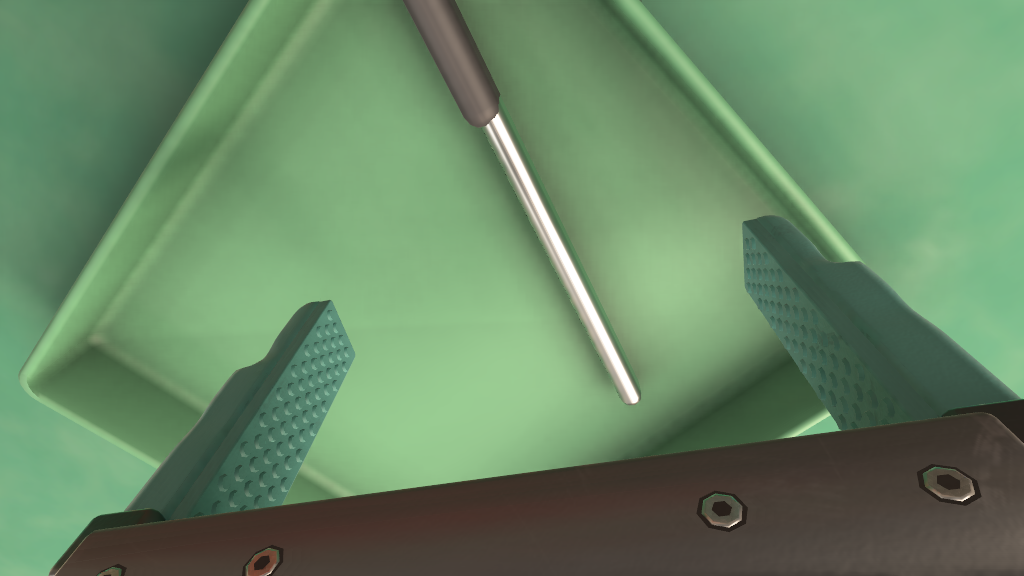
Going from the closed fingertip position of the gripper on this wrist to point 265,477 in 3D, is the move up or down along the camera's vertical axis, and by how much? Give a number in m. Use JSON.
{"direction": "down", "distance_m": 0.037}

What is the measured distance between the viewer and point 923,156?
6.77 inches

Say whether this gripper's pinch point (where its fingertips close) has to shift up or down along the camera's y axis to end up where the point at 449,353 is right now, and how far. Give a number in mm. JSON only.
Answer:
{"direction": "down", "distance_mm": 23}

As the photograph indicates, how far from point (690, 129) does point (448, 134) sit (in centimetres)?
7.3

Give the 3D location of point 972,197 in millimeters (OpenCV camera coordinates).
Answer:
(147, -29, 177)

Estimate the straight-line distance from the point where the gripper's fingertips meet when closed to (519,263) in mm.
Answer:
40

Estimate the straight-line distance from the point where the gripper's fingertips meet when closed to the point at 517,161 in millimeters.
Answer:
38

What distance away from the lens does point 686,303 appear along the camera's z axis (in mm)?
195

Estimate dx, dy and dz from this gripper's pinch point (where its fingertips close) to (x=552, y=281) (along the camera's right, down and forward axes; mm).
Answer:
(8, -4, 41)

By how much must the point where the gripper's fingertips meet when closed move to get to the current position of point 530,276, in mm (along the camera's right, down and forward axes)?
(1, -5, 41)

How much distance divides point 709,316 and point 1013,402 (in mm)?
126

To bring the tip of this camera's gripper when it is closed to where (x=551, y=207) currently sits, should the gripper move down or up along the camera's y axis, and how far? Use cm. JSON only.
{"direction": "up", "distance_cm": 2.6}

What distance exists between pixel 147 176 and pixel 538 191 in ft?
0.350

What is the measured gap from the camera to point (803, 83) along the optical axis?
0.164 meters

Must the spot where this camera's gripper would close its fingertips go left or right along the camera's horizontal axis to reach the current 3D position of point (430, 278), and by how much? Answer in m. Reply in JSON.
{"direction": "left", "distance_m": 0.034}

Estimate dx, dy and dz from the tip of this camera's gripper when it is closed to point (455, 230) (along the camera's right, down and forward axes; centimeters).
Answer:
(-2.5, -2.1, 3.4)

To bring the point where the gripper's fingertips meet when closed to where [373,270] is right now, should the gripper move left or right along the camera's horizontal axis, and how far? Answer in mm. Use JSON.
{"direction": "left", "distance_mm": 54}

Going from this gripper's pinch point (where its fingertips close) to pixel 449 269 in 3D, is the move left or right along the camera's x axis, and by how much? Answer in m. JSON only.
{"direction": "left", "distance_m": 0.028}

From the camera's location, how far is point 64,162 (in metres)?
0.185

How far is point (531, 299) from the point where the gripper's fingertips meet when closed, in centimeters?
4.5
